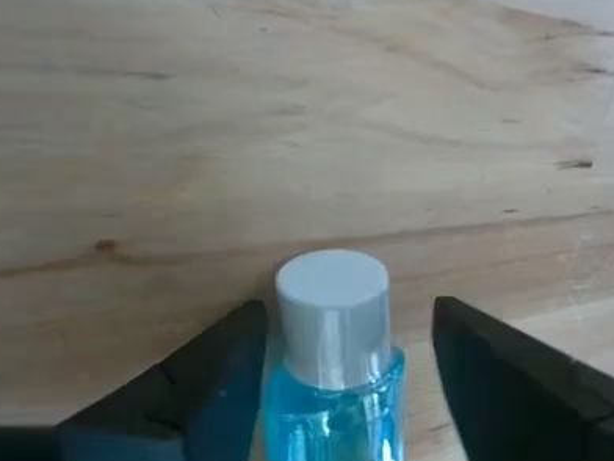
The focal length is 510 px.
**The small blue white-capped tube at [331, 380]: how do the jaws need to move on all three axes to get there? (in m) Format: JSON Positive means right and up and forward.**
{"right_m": -0.005, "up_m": -0.007, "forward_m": -0.015}

